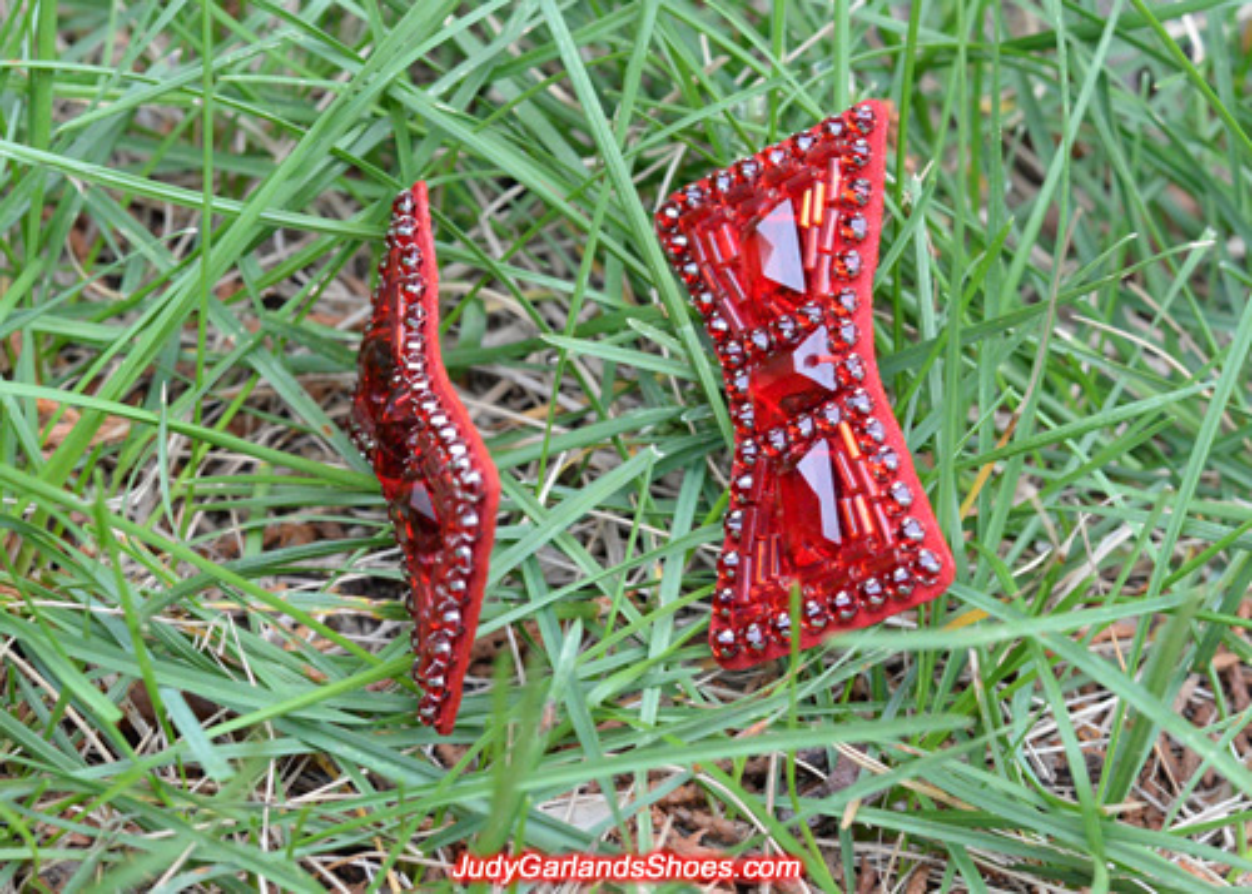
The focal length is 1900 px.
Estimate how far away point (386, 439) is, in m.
0.266
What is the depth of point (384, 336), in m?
0.270
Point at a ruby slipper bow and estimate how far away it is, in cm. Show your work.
Location: (802, 391)
Endpoints: (782, 141), (822, 637)
Size in pixels = √((822 − 782)² + (637 − 141)²) = 498 px
Physical size ≈ 7.0 cm
Distance = focal length × physical size / size in pixels = 1900 × 7.0 / 498 = 26.7 cm
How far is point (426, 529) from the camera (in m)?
0.257
